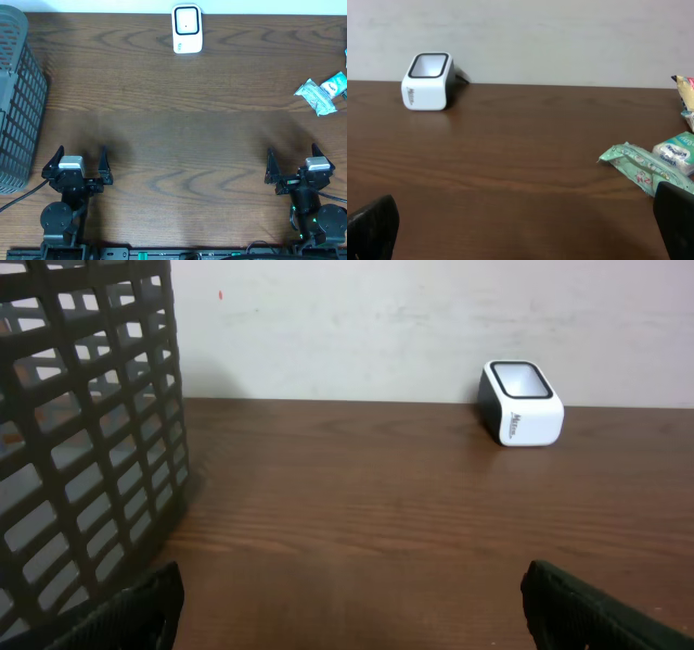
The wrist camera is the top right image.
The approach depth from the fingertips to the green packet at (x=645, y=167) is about 7 inches.
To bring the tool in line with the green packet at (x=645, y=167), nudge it right.
